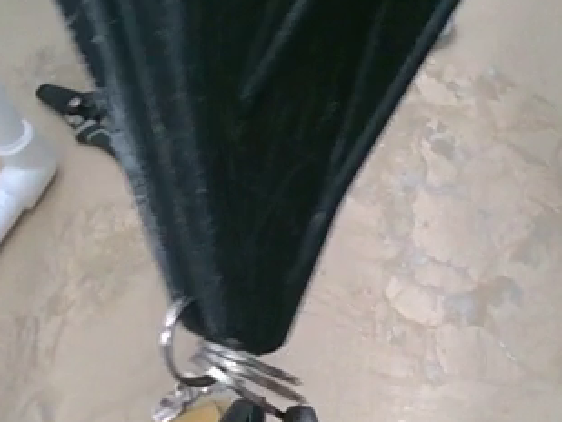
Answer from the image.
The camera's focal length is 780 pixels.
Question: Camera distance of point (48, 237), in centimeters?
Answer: 58.7

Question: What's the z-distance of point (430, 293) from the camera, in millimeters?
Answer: 476

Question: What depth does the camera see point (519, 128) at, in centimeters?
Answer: 53.4

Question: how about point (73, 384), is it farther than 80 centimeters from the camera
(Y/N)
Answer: N

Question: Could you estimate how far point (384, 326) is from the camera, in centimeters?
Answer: 47.1

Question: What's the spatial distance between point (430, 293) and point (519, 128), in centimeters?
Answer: 14.1

